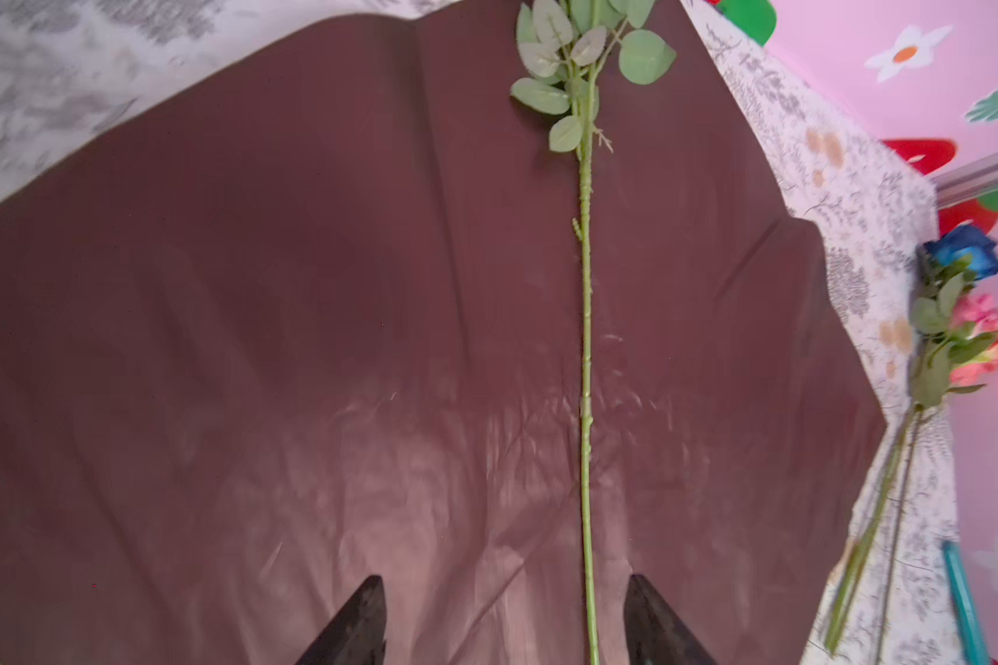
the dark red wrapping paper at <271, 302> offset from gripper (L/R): left 11.1 centimetres
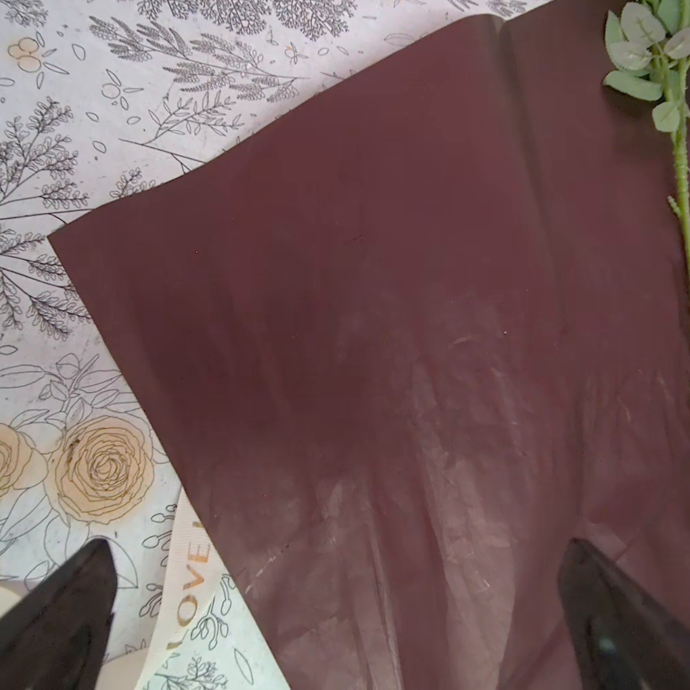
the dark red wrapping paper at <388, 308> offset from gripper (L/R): right 2.6 centimetres
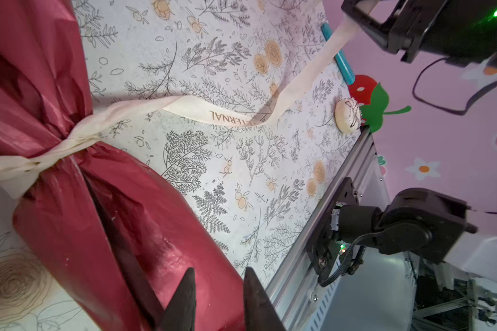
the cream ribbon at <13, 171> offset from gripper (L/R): left 9.8 centimetres
